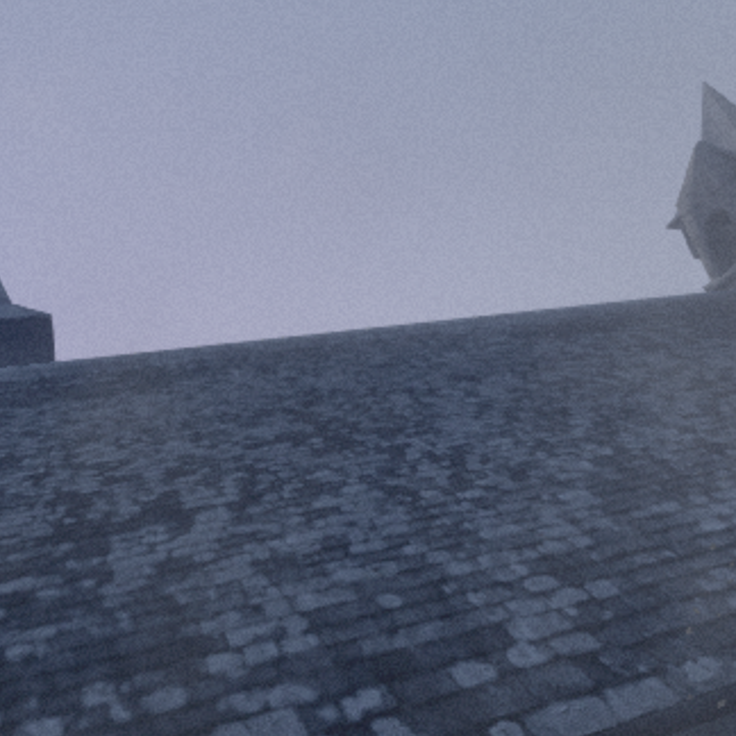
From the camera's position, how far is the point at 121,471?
8551 mm

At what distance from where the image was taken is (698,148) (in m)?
19.8

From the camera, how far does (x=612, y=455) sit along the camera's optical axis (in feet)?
31.6

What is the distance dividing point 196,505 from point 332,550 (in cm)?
172

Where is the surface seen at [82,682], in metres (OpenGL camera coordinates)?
(-2.22, -2.45, -5.29)

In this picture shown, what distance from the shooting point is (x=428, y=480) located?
866 centimetres

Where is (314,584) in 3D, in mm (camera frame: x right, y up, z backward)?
(-529, -2040, -6663)

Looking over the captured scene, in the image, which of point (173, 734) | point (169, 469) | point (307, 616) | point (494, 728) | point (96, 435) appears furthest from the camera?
point (96, 435)

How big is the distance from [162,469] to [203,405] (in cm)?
211

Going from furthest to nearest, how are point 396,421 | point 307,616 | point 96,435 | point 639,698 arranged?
point 396,421, point 96,435, point 307,616, point 639,698

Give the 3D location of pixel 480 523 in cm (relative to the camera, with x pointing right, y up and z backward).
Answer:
(114, -169, -788)

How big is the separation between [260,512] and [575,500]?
356 centimetres

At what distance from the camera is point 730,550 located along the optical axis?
7.81m

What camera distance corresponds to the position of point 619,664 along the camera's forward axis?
6.09 meters

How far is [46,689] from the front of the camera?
5184mm

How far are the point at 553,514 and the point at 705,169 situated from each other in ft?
47.0

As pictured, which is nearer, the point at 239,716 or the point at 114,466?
the point at 239,716

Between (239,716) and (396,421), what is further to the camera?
(396,421)

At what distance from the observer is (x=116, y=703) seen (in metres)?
5.14

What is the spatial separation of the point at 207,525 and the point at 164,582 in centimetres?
104

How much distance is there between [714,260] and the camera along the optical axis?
1924cm

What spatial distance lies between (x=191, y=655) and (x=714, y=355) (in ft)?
36.3

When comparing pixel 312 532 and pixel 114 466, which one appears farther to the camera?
pixel 114 466
